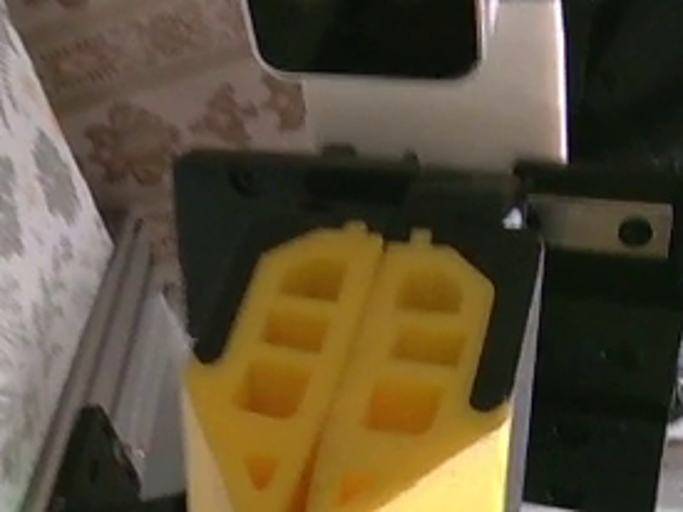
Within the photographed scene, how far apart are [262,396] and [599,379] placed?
0.253 feet

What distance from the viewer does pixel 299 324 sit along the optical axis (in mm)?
155

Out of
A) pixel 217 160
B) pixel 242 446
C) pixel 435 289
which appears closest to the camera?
pixel 242 446

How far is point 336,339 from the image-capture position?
0.151 metres

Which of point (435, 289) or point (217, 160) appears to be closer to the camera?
point (435, 289)

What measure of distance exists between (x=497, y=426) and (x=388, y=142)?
0.080 meters

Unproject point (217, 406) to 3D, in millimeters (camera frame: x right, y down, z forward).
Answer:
(-19, 22, 143)

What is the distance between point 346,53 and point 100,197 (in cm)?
57.2

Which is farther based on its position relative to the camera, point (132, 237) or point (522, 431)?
point (132, 237)

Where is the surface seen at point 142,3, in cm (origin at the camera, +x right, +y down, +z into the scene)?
(-13.4, -17.0, 64.0)

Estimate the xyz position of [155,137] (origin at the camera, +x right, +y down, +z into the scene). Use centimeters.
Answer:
(-13.5, -8.5, 69.1)

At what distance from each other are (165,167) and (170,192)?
2.0cm

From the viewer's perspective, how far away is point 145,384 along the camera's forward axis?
2.134ft

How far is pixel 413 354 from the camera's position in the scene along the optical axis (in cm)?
15.2

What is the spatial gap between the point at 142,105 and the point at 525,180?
52.5cm

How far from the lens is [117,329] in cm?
62.7

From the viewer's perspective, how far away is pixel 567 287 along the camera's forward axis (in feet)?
0.635

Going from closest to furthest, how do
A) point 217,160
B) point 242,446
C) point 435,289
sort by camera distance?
point 242,446
point 435,289
point 217,160

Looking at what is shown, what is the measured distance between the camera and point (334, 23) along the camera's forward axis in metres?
0.170

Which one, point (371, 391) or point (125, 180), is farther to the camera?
point (125, 180)

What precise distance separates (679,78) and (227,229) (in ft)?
0.388

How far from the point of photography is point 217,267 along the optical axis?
0.196 meters

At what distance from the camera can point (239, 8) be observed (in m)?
0.644
